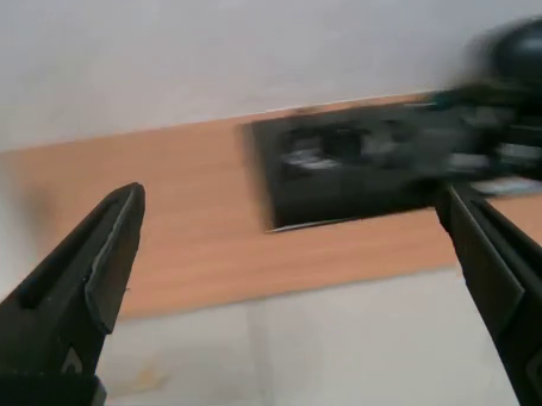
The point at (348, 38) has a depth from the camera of 37 inches.
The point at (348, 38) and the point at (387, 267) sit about 27 inches from each other.
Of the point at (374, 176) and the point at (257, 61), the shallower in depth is the point at (374, 176).
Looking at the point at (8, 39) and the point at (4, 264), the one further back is the point at (8, 39).
